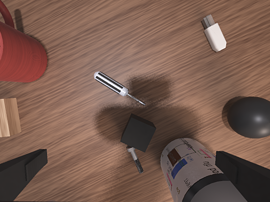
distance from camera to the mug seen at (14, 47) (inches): 6.5
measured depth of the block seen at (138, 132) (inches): 8.0
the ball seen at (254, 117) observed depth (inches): 7.5
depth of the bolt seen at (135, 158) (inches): 9.2
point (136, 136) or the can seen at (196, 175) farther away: point (136, 136)
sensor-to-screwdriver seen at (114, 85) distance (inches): 8.7
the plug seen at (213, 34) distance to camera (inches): 8.6
